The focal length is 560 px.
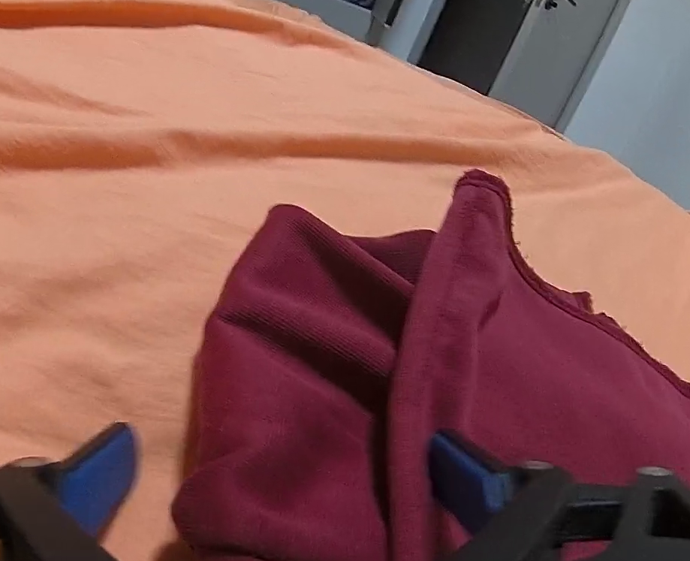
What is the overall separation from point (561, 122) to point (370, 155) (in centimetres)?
286.7

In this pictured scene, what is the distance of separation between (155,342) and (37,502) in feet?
0.317

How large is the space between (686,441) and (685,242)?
19.94 inches

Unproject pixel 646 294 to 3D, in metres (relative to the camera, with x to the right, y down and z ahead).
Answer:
(0.254, 0.010, 0.422)

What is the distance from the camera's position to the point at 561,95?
270.2cm

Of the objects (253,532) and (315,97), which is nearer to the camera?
(253,532)

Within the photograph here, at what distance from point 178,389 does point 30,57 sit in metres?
0.264

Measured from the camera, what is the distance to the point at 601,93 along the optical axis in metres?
2.724

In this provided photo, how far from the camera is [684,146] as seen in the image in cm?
230.4

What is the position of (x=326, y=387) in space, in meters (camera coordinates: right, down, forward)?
(-0.005, 0.029, 0.149)

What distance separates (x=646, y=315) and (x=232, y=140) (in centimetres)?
32.6

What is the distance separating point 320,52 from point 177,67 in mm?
229

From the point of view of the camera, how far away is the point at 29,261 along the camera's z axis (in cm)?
17.2

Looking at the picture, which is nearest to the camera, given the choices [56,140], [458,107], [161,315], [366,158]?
[161,315]

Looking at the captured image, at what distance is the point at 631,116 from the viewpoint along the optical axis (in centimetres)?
275.6

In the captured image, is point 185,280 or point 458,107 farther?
point 458,107

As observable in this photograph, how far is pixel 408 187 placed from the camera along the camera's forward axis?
13.93 inches

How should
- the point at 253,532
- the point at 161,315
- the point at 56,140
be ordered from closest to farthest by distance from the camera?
the point at 253,532
the point at 161,315
the point at 56,140

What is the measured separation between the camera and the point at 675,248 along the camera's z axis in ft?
1.854

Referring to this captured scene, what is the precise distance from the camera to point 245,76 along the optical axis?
0.409m

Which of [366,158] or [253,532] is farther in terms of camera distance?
[366,158]

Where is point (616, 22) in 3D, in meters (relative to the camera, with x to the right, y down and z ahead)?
(1.478, -1.357, 2.504)

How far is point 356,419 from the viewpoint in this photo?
145 mm
